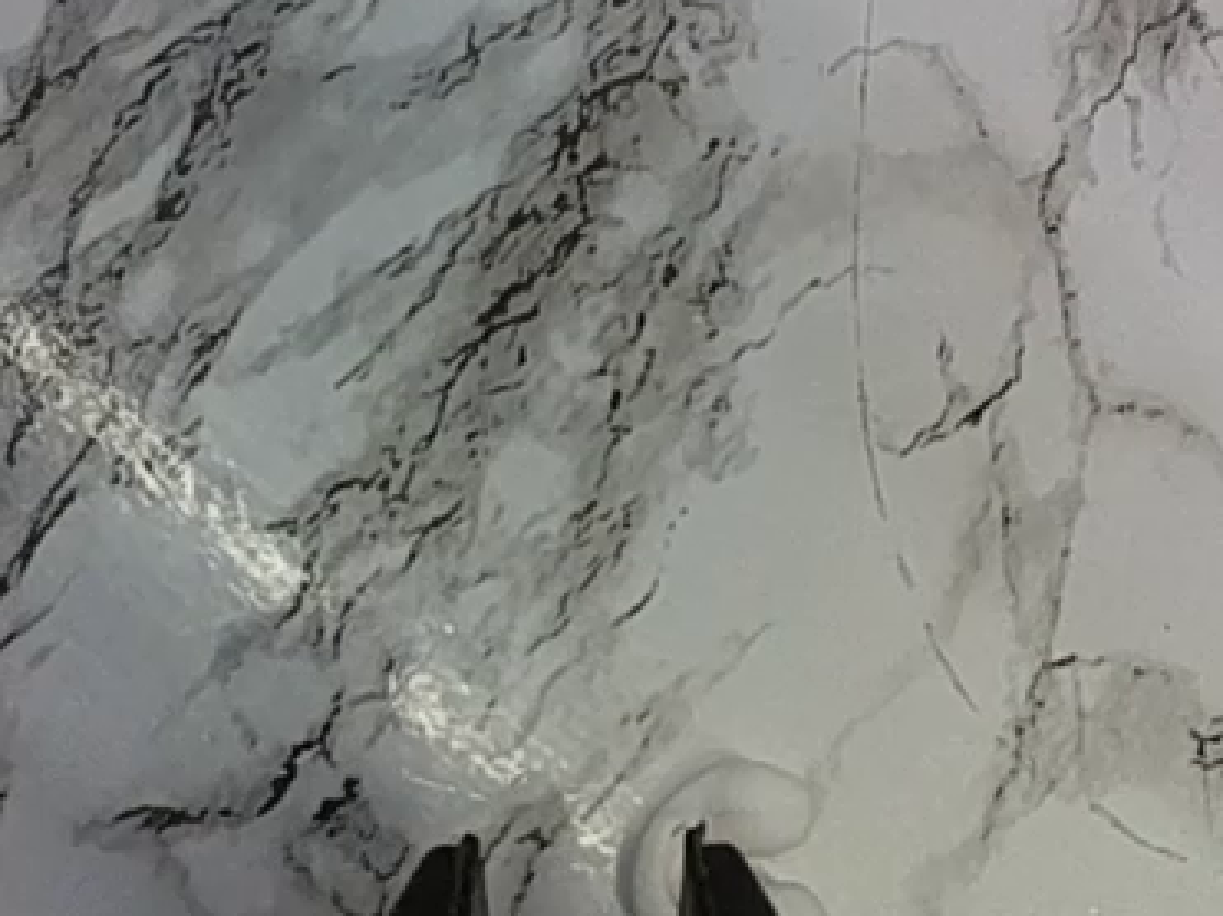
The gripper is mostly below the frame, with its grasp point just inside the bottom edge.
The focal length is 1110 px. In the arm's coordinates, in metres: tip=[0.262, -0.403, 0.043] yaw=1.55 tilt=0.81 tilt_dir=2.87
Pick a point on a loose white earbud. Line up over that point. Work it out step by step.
Loose white earbud: at (726, 818)
Spot straight below the gripper: (521, 851)
Gap right in the picture ≈ 0.026 m
Gap up in the picture ≈ 0.003 m
Picture right, in the arm's axes = (cos(yaw), sin(yaw)) = (cos(1.55), sin(1.55)) = (0.021, 1.000)
Picture up, in the arm's axes = (-sin(yaw), cos(yaw)) = (-1.000, 0.021)
Move = gap right · picture right + gap up · picture up = 0.026 · (0.021, 1.000) + 0.003 · (-1.000, 0.021) = (-0.002, 0.026) m
New position = tip + move = (0.262, -0.403) + (-0.002, 0.026) = (0.260, -0.377) m
Length of the move = √((-0.002)² + 0.026²) = 0.026 m
Lined up before moving (within 0.02 m)? 0.026 ≥ 0.02, so no
